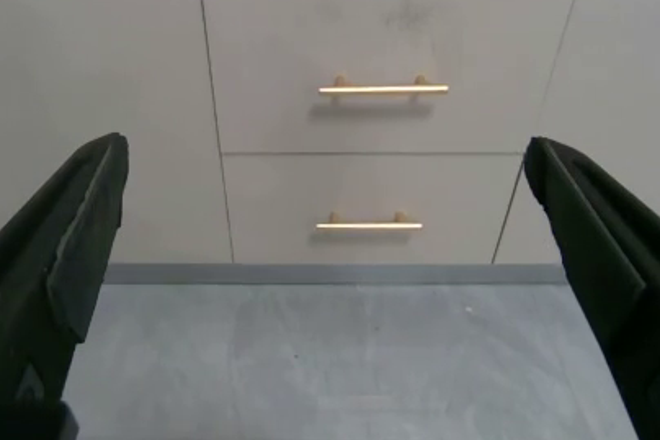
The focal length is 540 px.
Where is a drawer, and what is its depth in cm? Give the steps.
Pixel: (469, 36)
Edges: (213, 70), (549, 70)
Size in pixels = 549 − 213 = 336 px
Actual size ≈ 39.6 cm
Distance = focal length × actual size / size in pixels = 540 × 39.6 / 336 = 63.6 cm
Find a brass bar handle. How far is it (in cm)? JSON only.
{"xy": [422, 85], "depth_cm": 63.7}
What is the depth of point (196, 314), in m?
0.830
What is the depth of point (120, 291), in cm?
86.7
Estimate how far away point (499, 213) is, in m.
0.779
